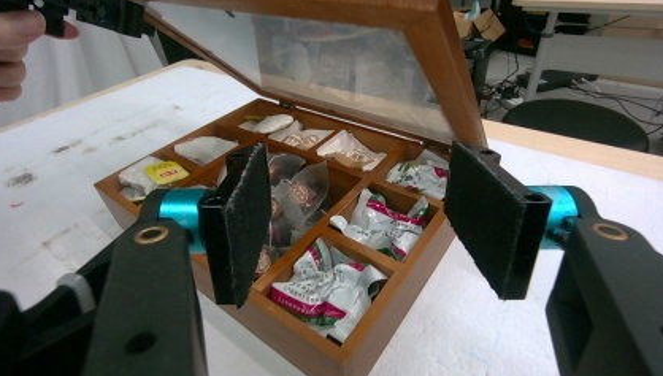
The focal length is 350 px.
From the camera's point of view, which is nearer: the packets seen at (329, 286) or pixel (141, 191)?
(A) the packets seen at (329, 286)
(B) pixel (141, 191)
A
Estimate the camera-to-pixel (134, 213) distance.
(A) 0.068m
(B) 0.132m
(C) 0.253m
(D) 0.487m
C
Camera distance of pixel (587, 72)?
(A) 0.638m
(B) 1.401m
B
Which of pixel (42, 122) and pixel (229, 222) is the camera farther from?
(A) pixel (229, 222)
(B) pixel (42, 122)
B
